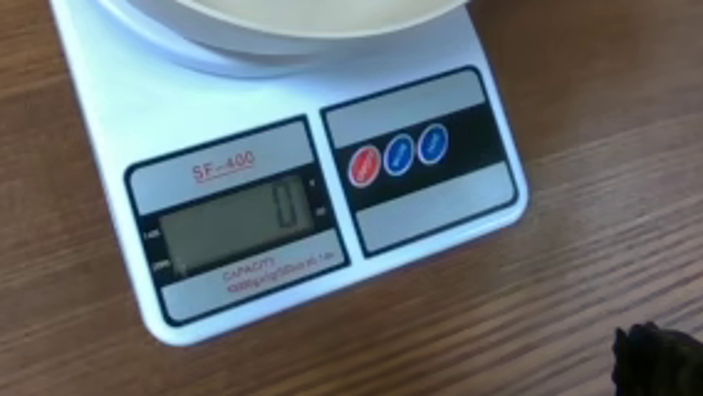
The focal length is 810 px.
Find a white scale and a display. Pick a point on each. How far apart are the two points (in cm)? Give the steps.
White scale: at (308, 176), depth ≈ 28.2 cm
Display: at (248, 219), depth ≈ 27.4 cm
Offset across the image ≈ 2.5 cm
Depth offset = 28.2 − 27.4 = 0.8 cm
Total distance = √(offset across the image² + depth offset²) = √(2.5² + 0.8²) = 2.6 cm
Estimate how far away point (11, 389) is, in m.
0.26
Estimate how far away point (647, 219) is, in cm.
33.1
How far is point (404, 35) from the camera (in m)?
0.30
